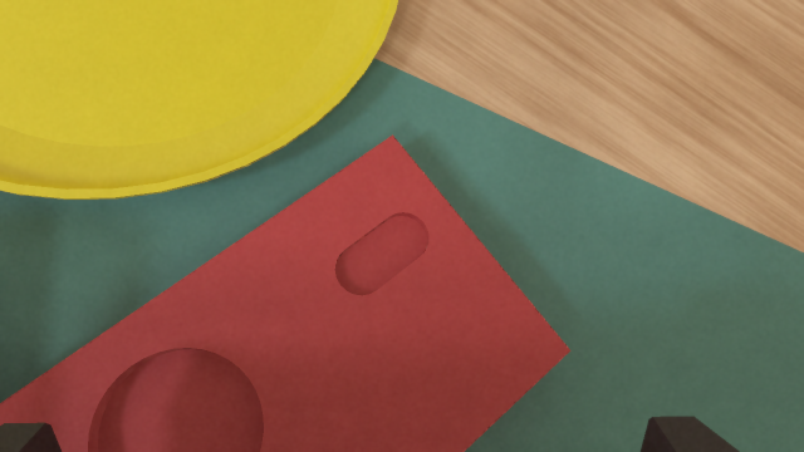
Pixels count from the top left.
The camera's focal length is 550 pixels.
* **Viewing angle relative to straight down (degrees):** 18
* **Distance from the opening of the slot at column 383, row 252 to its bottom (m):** 0.003
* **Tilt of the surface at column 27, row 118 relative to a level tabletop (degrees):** 0
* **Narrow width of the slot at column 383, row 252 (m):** 0.014
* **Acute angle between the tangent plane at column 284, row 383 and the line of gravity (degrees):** 90
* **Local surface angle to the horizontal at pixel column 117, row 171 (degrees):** 25
